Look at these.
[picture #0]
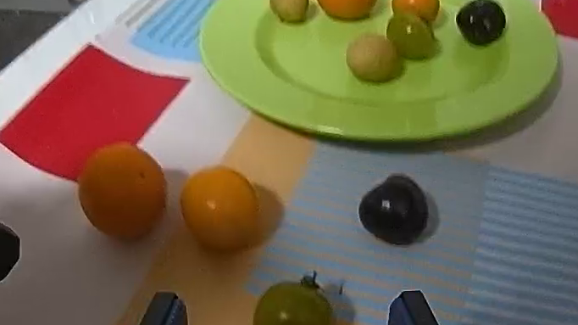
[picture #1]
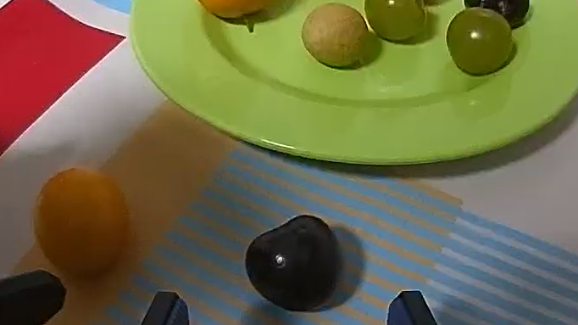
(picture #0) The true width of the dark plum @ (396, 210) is 2.9 centimetres.
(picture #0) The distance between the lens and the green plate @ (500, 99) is 24.5 centimetres.
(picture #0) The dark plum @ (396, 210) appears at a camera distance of 19.8 centimetres.
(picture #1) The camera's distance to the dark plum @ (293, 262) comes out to 14.1 centimetres.
